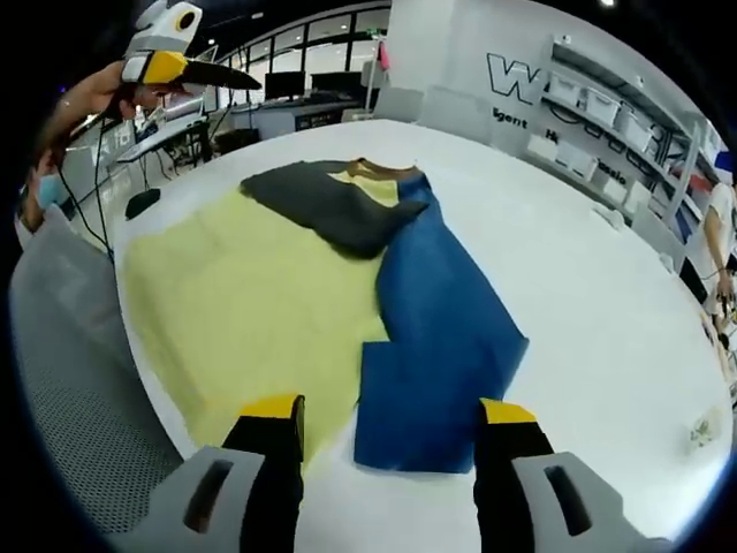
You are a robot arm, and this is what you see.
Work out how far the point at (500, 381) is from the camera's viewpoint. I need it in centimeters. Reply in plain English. The z-distance from the camera to the point at (500, 381) is 14.4 centimeters.
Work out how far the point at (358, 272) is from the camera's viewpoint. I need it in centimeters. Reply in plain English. The z-distance from the camera to the point at (358, 272) is 22.4 centimeters.
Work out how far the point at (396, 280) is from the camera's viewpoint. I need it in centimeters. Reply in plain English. The z-distance from the camera to the point at (396, 280) is 19.8 centimeters.
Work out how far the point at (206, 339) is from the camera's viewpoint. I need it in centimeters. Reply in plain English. The z-distance from the camera to the point at (206, 339) is 15.5 centimeters.
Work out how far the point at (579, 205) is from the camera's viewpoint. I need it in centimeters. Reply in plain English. The z-distance from the camera to the point at (579, 205) is 54.6 centimeters.
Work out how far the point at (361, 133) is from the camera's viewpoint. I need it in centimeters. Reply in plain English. The z-distance from the camera to the point at (361, 133) is 68.7 centimeters.
